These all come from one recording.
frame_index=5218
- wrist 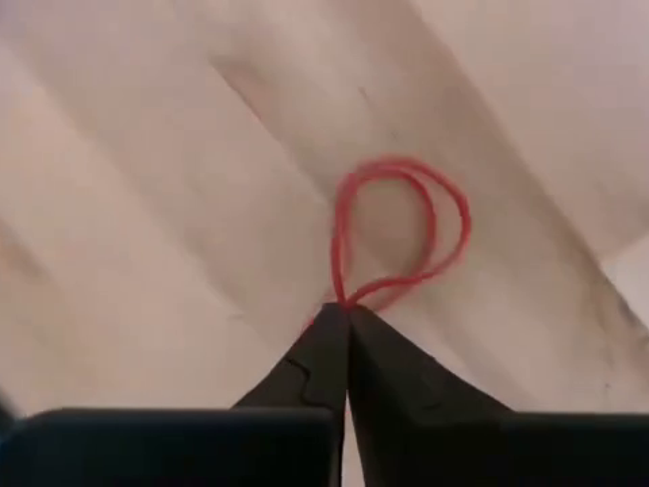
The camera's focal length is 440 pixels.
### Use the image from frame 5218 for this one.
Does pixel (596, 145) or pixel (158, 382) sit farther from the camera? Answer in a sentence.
Of pixel (596, 145) and pixel (158, 382), the more distant from the viewpoint is pixel (158, 382).

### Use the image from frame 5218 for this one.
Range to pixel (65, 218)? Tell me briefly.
The distance from the camera to pixel (65, 218) is 14.5 cm.

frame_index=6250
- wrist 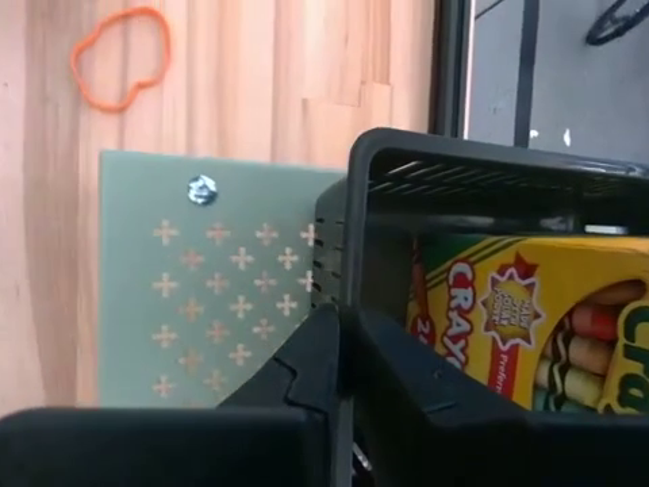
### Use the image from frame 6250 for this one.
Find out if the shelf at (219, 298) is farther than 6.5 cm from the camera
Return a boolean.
True

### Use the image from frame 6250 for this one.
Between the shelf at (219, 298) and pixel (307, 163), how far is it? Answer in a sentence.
The distance separating pixel (307, 163) and the shelf at (219, 298) is roughly 19.0 cm.

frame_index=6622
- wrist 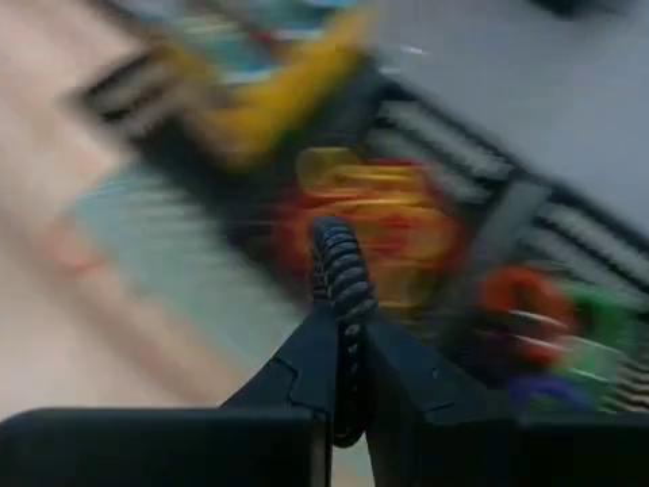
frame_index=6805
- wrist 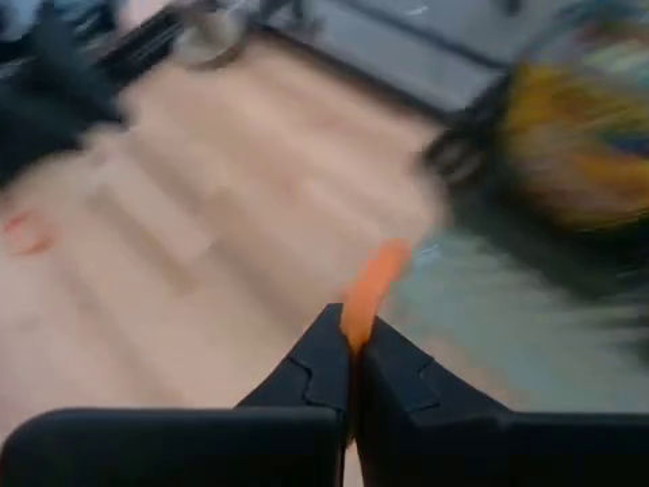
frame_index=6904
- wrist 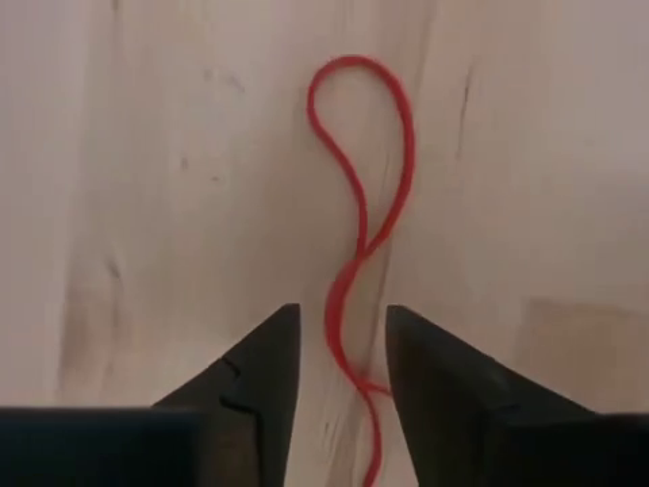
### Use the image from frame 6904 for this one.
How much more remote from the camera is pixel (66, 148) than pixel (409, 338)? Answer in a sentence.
The depth of pixel (66, 148) exceeds that of pixel (409, 338) by 3.4 cm.

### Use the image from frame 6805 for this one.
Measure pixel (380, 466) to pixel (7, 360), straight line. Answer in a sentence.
The actual distance between pixel (380, 466) and pixel (7, 360) is close to 49.0 cm.

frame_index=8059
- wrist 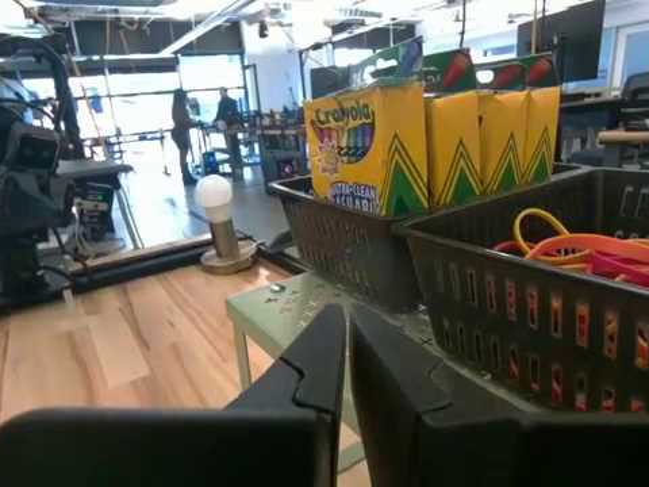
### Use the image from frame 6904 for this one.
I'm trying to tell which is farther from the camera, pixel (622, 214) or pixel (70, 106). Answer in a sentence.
In terms of distance to the camera, between pixel (622, 214) and pixel (70, 106) the larger belongs to pixel (622, 214).

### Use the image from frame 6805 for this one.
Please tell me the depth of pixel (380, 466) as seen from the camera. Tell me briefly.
In camera coordinates, pixel (380, 466) has a depth of 7.2 cm.

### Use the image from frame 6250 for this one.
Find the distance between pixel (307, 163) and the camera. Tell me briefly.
Pixel (307, 163) sits 31.2 cm from the camera.

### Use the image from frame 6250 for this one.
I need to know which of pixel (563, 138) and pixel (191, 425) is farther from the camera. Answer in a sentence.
Of pixel (563, 138) and pixel (191, 425), the one farther from the camera is pixel (563, 138).

